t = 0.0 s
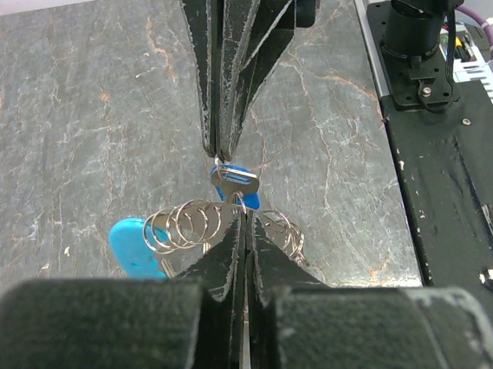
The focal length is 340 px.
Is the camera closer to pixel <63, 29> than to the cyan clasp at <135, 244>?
nope
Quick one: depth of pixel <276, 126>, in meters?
0.401m, roughly.
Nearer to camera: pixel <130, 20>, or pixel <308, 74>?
The closer one is pixel <308, 74>.
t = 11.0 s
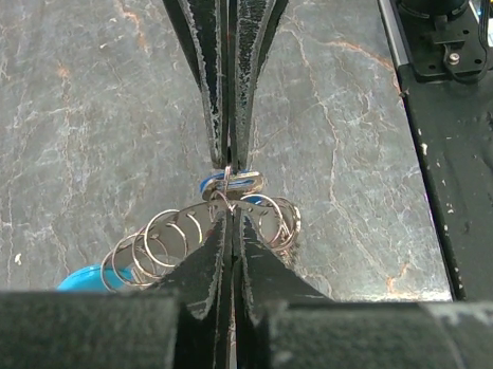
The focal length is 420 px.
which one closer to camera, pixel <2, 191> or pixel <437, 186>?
Pixel <437, 186> is closer to the camera.
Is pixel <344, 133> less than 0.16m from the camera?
nope
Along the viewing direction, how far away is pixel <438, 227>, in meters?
Approximately 0.318m.
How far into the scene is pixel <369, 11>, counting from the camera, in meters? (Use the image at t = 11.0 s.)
Approximately 0.445m.
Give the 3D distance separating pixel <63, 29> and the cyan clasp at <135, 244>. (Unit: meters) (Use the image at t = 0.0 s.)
Just about 0.586m.
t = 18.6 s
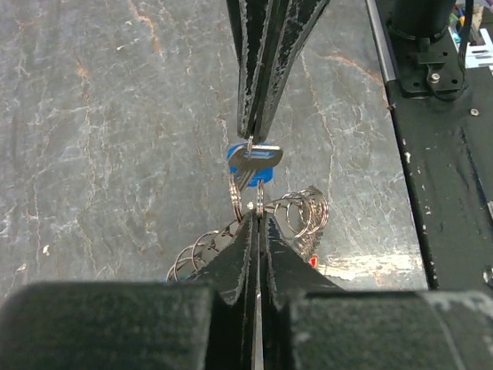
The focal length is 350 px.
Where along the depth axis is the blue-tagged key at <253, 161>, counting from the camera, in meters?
The blue-tagged key at <253, 161> sits about 0.159m away.
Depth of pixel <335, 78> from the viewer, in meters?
It's about 0.389m away.
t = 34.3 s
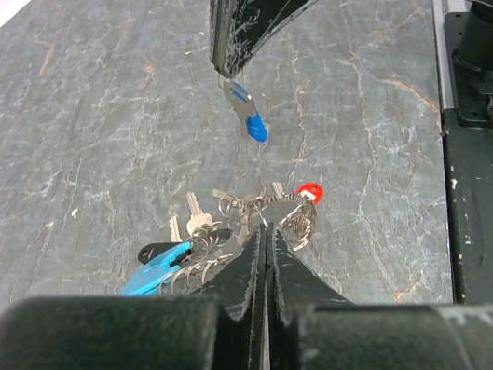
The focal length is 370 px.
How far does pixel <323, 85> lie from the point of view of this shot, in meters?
Close to 0.425m.
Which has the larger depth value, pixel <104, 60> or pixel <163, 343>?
My answer is pixel <104, 60>.
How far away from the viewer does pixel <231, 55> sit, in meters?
Looks like 0.185m.
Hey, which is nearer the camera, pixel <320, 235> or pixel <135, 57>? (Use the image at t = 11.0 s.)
Should be pixel <320, 235>.
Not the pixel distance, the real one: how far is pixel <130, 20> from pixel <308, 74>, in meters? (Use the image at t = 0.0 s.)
Around 0.341m, point to point.
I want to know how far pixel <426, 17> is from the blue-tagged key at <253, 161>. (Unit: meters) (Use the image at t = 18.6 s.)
They're about 0.315m apart.
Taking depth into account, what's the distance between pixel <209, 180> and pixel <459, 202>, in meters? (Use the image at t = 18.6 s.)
roughly 0.236m
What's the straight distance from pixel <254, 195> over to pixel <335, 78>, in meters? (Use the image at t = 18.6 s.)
I'd say 0.169m.
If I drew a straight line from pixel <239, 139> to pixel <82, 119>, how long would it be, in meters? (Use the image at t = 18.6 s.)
Best guess: 0.188m.
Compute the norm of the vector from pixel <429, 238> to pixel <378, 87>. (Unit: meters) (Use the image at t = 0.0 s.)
About 0.196m.
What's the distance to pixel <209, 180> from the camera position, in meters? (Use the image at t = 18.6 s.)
Estimated at 0.353m.
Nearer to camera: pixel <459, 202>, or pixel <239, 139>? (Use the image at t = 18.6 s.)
Going with pixel <459, 202>.
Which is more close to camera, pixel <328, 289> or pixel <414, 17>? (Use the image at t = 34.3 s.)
Pixel <328, 289> is the nearer one.
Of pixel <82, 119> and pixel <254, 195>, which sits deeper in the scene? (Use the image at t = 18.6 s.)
Pixel <82, 119>.
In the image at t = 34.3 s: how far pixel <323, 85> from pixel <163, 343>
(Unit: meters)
roughly 0.426m
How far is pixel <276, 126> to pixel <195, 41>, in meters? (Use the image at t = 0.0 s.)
roughly 0.276m
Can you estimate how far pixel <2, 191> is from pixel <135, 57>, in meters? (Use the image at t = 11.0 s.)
approx 0.201m
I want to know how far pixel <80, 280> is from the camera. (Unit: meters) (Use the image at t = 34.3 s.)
0.328m.
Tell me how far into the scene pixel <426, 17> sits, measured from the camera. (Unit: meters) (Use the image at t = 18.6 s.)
Depth: 0.351m.
